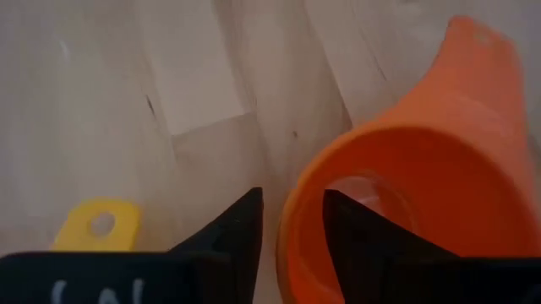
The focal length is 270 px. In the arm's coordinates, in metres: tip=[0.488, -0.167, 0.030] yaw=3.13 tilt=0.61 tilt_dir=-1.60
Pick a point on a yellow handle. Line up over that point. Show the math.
Yellow handle: pixel (78, 239)
Spot straight below the gripper: (292, 206)
Offset right in the picture ≈ -0.085 m
Offset up in the picture ≈ -0.015 m
Picture right, in the arm's axes = (cos(yaw), sin(yaw)) = (cos(3.13), sin(3.13)) = (-1.000, 0.012)
Picture up, in the arm's axes = (-sin(yaw), cos(yaw)) = (-0.012, -1.000)
Move = offset right · picture right + offset up · picture up = -0.085 · (-1.000, 0.012) + (-0.015) · (-0.012, -1.000) = (0.085, 0.014) m
New position = tip + move = (0.488, -0.167) + (0.085, 0.014) = (0.573, -0.153) m
Length of the move = √(0.085² + 0.014²) = 0.086 m
Already lined up (within 0.02 m)? 0.086 ≥ 0.02, so no
